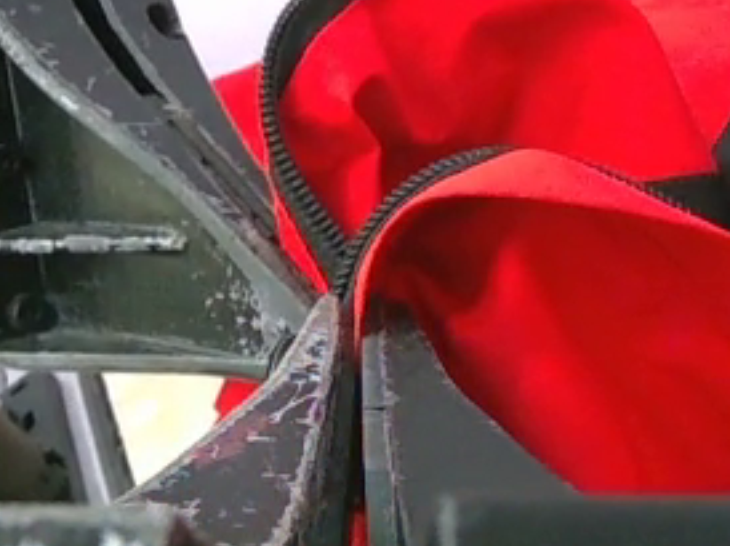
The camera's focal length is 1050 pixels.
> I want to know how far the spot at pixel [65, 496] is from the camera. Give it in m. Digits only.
0.471
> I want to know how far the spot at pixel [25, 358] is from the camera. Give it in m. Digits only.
0.204
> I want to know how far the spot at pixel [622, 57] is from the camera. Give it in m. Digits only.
0.198
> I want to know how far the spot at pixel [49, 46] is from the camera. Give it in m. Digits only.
0.185
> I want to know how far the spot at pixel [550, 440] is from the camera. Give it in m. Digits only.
0.143
